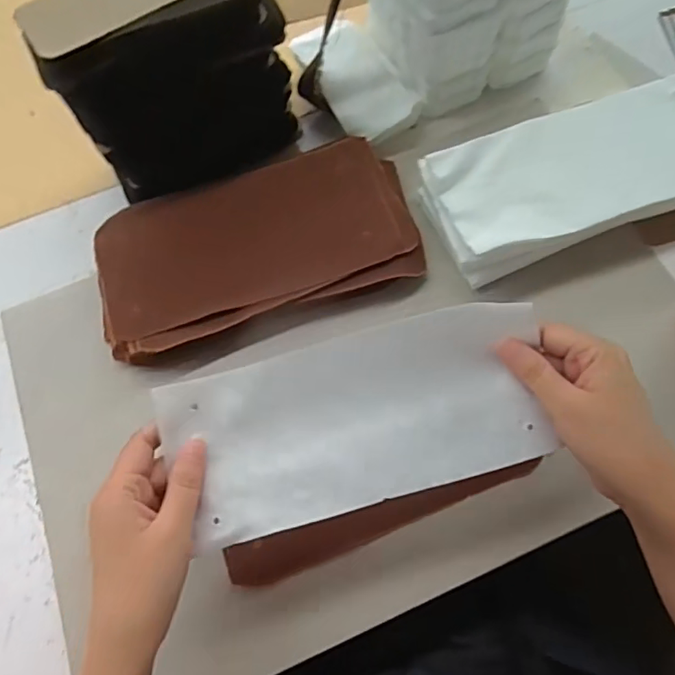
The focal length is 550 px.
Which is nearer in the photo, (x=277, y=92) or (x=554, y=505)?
(x=554, y=505)

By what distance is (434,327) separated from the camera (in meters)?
0.366

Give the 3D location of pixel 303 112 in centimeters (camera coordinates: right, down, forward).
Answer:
(-3.5, -23.0, 55.9)

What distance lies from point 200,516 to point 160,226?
0.922 feet

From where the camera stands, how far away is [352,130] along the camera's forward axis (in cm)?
51.9

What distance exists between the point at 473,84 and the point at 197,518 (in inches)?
18.55

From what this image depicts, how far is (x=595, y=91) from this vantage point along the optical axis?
54.2 cm

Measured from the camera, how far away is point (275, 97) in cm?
51.2

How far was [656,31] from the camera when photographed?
568mm

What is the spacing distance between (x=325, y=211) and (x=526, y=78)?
26.1 cm

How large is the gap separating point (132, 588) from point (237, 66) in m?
0.414

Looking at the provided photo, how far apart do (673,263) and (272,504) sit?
398 millimetres

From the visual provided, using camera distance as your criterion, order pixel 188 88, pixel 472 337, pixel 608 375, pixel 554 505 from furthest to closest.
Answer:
pixel 188 88 → pixel 554 505 → pixel 472 337 → pixel 608 375

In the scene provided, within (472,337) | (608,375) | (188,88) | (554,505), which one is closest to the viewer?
(608,375)

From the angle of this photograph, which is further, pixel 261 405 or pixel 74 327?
pixel 74 327

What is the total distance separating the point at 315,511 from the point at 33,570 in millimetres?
238

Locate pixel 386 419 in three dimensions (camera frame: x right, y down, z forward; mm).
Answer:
(32, 54, 358)

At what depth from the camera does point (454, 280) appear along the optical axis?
0.491 metres

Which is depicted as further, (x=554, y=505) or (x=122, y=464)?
(x=554, y=505)

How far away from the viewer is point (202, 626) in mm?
371

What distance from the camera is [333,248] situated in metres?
0.477

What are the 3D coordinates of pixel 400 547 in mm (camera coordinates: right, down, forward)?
(46, 154, 401)

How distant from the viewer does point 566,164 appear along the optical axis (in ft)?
1.522
